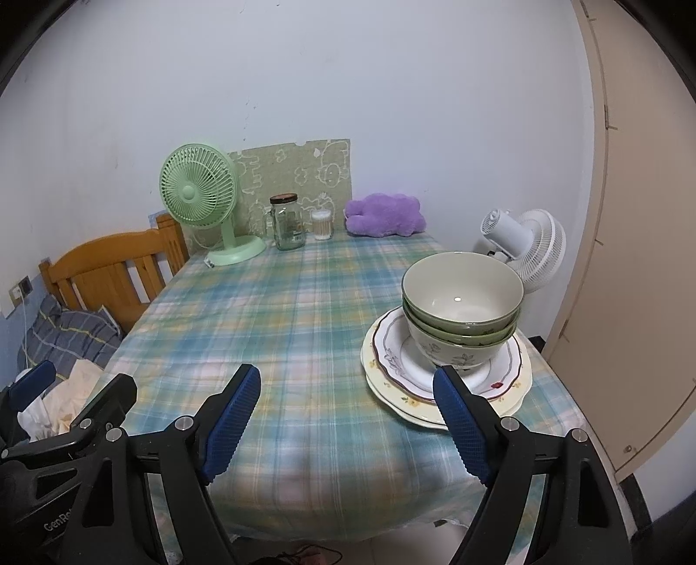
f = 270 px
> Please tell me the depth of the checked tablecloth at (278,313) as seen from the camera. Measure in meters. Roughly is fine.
0.44 m.
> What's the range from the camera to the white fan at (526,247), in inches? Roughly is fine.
26 in.
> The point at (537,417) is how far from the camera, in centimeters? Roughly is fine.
23 cm.
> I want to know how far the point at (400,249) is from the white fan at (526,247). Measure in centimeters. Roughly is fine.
40 cm.
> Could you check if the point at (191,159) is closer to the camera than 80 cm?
Yes.
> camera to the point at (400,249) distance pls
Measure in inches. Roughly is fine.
25 in.
